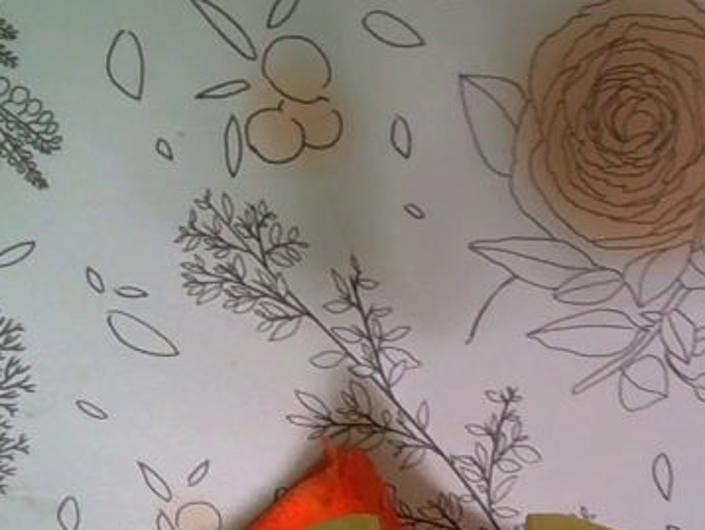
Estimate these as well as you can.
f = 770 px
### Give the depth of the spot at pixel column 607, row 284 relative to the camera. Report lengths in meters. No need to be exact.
The spot at pixel column 607, row 284 sits about 0.12 meters away.

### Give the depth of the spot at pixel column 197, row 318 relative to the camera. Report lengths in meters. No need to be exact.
The spot at pixel column 197, row 318 sits about 0.12 meters away.

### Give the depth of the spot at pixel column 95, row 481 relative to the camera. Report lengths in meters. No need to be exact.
The spot at pixel column 95, row 481 sits about 0.12 meters away.

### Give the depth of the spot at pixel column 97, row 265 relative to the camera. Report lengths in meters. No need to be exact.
The spot at pixel column 97, row 265 sits about 0.12 meters away.

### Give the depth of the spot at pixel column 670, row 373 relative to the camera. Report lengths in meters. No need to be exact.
The spot at pixel column 670, row 373 sits about 0.12 meters away.

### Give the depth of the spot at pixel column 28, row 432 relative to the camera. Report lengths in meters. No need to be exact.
The spot at pixel column 28, row 432 sits about 0.12 meters away.

